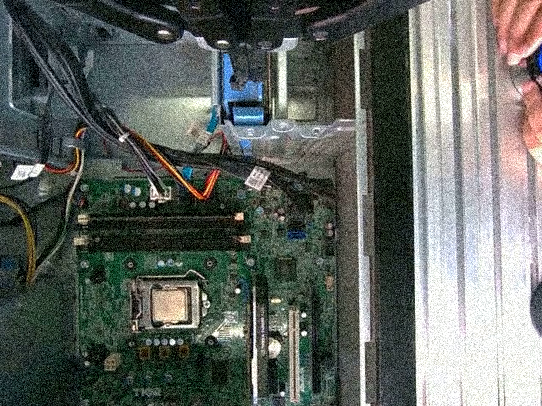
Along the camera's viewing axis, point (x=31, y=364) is 26 centimetres out.
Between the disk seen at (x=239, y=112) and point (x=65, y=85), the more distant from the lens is point (x=65, y=85).
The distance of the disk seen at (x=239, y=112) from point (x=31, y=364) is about 26 centimetres.
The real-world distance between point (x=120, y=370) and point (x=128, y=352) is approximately 2 centimetres.
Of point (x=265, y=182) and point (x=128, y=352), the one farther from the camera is point (x=128, y=352).
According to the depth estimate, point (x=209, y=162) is 25 centimetres from the camera.
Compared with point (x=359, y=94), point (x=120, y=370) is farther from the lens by 14 centimetres.
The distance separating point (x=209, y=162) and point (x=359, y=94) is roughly 13 centimetres.
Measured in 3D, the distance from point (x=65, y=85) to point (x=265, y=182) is 16 centimetres.
